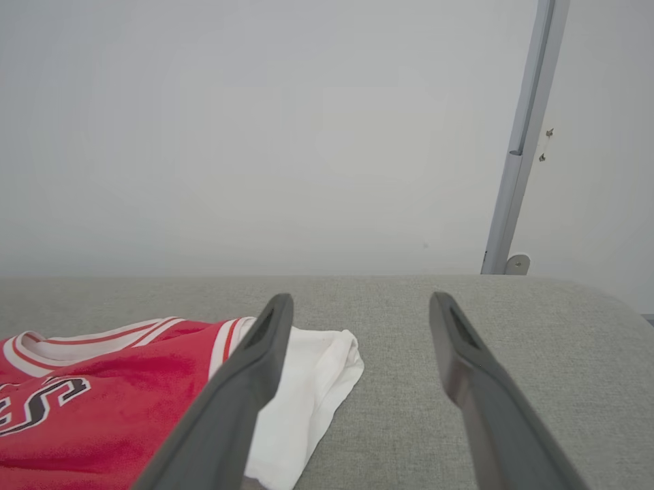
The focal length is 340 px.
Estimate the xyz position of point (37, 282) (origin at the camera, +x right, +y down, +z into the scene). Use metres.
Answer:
(-0.379, 0.049, 0.460)

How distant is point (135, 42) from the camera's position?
0.429 m

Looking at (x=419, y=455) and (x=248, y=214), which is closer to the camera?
(x=419, y=455)

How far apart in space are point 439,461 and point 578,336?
0.653 ft

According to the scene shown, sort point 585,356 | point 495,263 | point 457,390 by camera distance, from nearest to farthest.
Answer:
point 457,390 → point 585,356 → point 495,263

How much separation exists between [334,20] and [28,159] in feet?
1.597

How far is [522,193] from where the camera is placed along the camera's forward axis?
532 millimetres

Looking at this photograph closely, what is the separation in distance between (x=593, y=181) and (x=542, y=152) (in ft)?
0.368

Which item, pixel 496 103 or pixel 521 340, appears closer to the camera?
pixel 521 340

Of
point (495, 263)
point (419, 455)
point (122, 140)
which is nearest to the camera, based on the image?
point (419, 455)

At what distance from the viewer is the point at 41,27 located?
42.4cm

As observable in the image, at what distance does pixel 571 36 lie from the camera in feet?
1.384

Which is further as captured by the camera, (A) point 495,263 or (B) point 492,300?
(A) point 495,263

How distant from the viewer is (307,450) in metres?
0.235

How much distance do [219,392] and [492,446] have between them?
0.183ft

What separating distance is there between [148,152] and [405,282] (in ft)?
1.331

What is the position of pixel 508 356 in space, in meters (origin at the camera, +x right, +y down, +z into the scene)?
(0.163, 0.101, 0.292)

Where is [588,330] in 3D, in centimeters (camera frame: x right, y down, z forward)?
(26.1, 8.6, 31.6)

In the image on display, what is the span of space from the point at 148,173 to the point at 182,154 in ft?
0.209

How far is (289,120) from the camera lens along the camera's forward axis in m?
0.469

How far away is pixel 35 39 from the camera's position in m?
0.431

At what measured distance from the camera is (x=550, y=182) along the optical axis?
0.529 metres

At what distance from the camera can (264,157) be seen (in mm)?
497
